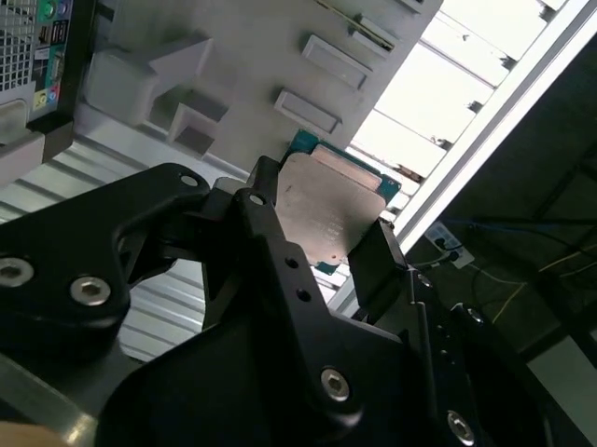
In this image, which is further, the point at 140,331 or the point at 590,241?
the point at 590,241

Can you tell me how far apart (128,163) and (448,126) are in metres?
0.305

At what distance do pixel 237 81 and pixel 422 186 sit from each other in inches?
7.80

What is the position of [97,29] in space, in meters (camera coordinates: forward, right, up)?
(0.296, -0.162, 0.156)

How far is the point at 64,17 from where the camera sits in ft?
0.900

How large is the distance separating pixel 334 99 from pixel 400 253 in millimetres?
210

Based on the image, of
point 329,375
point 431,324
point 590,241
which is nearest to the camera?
point 329,375

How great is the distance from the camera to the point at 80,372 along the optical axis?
5.8cm

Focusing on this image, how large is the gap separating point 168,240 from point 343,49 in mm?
249

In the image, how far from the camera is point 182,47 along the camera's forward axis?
9.68 inches

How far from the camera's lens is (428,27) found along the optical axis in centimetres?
28.8

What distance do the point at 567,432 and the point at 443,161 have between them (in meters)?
0.292

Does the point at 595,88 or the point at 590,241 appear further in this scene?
the point at 590,241

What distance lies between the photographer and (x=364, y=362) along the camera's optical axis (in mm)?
81

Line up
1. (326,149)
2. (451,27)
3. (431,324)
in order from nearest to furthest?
(431,324)
(326,149)
(451,27)

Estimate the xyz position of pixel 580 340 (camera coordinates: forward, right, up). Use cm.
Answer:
(120.5, 93.5, -39.5)

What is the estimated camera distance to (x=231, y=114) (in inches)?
12.80

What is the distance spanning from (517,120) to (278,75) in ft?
0.691

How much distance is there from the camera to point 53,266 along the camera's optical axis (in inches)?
2.48

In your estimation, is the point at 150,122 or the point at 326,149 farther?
the point at 150,122

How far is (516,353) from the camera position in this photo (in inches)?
4.07

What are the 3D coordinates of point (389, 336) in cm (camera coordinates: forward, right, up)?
(9.4, 2.4, -3.0)

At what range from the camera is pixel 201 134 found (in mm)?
332
